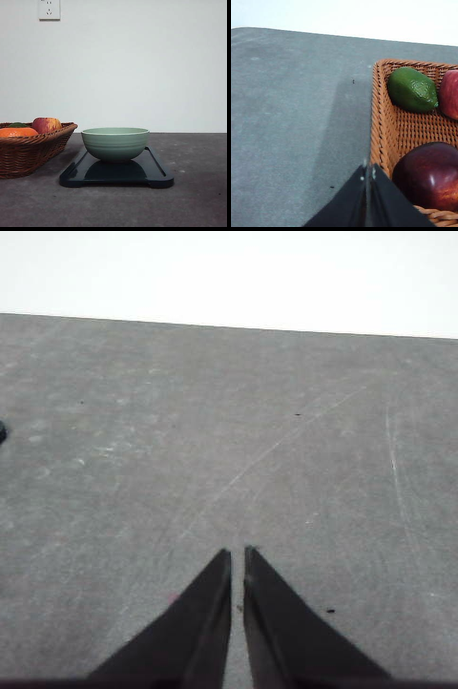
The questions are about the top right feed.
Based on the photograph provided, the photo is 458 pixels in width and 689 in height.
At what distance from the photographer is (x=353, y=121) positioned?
36.2 centimetres

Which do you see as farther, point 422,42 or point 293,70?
point 422,42

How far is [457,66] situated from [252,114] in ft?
1.057

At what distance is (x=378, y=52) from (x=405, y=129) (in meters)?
0.333

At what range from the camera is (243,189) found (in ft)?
0.849

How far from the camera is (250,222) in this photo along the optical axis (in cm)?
22.9

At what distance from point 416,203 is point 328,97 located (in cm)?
25.5

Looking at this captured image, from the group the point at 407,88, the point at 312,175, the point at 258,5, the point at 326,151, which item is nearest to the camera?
the point at 312,175

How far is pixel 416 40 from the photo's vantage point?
2.267ft

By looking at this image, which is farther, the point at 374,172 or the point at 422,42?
the point at 422,42

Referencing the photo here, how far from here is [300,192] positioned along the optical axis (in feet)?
0.839

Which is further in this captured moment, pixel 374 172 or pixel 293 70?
pixel 293 70

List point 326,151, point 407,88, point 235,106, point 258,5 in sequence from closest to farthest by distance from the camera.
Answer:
1. point 326,151
2. point 407,88
3. point 235,106
4. point 258,5

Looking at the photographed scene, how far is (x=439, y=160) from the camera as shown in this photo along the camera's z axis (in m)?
0.196

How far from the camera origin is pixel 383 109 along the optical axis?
0.271m

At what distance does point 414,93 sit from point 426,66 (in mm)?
80

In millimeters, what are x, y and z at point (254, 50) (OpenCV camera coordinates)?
(-199, -140, 578)

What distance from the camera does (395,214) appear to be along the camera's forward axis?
3.14 inches

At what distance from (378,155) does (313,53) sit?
1.397ft

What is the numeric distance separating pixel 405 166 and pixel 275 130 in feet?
0.636

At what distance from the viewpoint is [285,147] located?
31.2cm

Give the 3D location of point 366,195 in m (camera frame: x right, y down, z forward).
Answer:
(0.010, 0.035, 0.107)

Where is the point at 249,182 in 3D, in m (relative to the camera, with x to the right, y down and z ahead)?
(-0.096, 0.070, 0.266)
